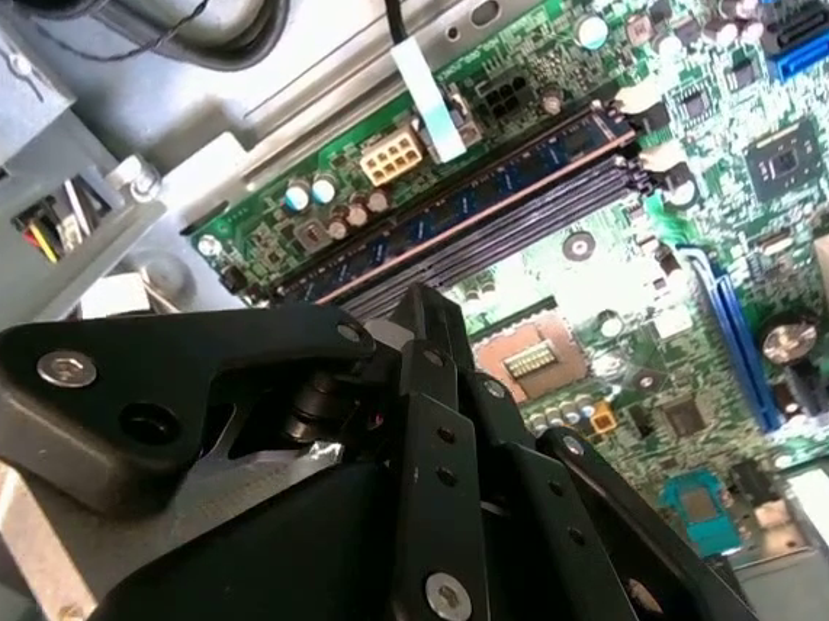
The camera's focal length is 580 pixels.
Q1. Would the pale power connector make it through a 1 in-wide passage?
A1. Yes.

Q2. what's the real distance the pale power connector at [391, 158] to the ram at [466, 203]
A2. 1.1 in.

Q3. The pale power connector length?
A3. 0.8 in.

